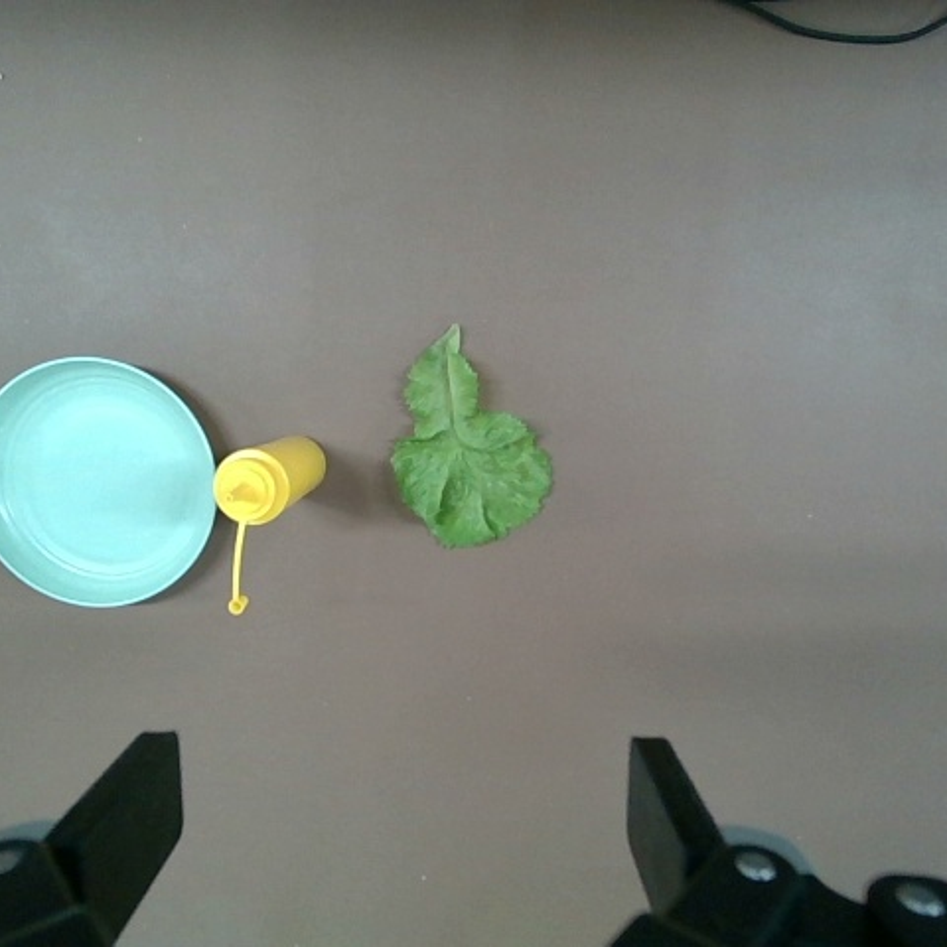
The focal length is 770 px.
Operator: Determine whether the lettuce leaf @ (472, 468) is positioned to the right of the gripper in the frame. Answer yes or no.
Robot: yes
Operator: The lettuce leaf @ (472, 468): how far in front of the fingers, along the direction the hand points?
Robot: Around 0.441m to go.
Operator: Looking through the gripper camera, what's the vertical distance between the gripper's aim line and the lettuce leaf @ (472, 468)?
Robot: Roughly 0.015m up.
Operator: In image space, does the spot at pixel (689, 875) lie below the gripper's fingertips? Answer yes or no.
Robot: Yes.
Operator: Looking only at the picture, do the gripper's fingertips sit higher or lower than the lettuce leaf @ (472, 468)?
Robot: The gripper's fingertips are lower in the picture.
